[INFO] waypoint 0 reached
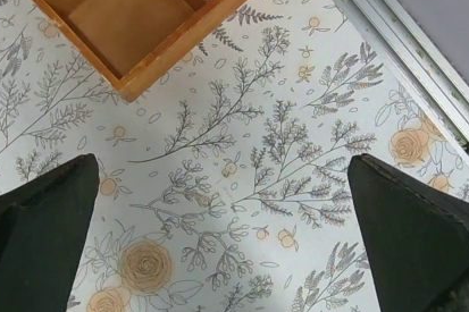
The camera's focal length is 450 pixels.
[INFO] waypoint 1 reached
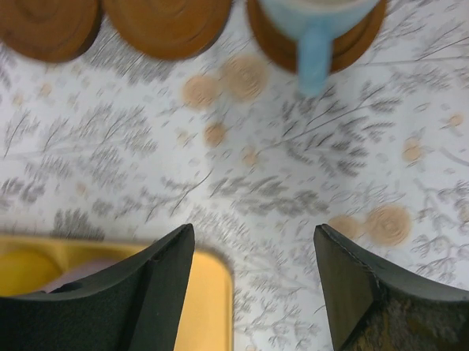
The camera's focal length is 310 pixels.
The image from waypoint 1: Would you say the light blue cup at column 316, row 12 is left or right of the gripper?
right

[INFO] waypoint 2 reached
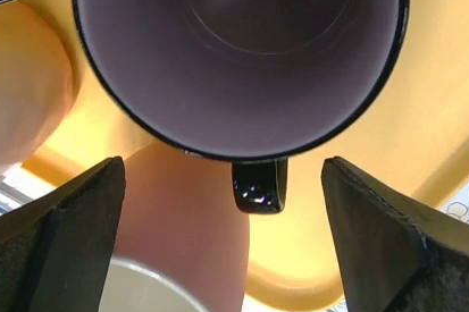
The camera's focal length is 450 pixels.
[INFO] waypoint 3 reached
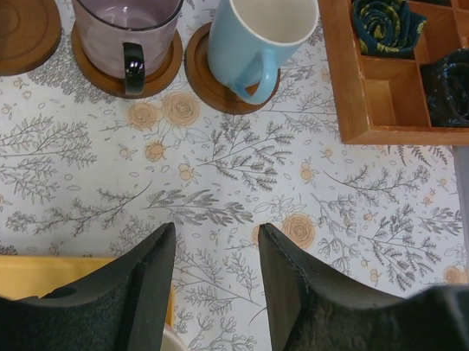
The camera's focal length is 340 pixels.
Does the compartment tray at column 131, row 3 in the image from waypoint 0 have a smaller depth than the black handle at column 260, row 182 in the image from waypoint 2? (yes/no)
no

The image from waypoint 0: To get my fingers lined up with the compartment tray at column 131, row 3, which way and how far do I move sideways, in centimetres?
left: 7.5 cm

